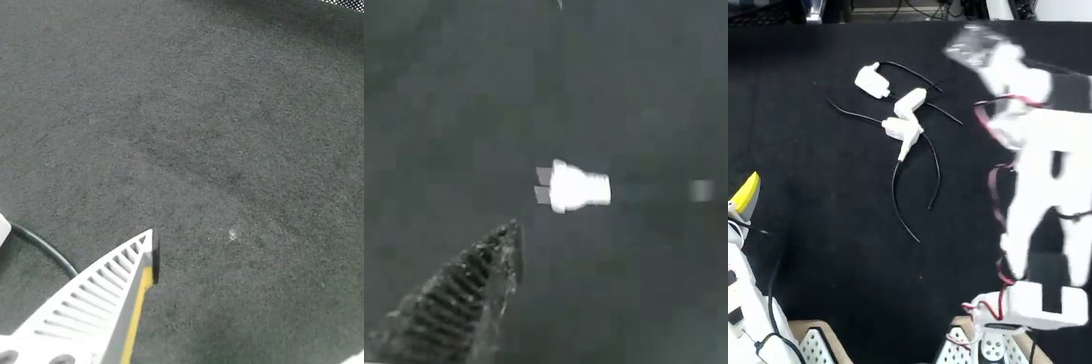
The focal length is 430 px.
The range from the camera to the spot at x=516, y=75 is 256 mm.
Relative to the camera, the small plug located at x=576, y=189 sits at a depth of 281 mm.
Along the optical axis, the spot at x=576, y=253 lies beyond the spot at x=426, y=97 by 47 mm.
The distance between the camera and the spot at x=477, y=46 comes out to 247 mm.
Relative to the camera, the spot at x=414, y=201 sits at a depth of 258 mm.
